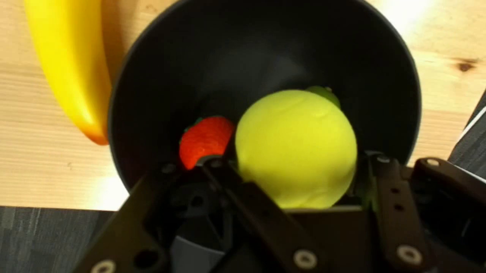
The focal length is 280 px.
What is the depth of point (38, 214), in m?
1.155
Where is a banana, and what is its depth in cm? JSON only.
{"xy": [70, 65], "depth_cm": 20.3}
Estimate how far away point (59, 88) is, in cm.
21.0
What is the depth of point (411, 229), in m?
0.078
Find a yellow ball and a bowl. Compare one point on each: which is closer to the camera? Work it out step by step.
Yellow ball: at (295, 146), depth ≈ 12.3 cm
Bowl: at (243, 45), depth ≈ 22.1 cm
Compare the depths: 12.3 < 22.1
Closer: yellow ball
